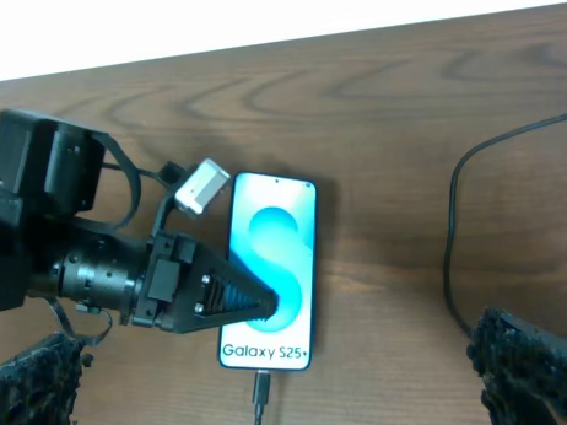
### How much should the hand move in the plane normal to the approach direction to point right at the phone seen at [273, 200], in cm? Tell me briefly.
Go 1.0 cm right and 6.4 cm down.

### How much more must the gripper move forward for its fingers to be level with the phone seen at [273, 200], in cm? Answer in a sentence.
Along the tool axis, the phone seen at [273, 200] sits beyond the tool tip by 25.1 cm.

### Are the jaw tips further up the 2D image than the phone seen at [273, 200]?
No.

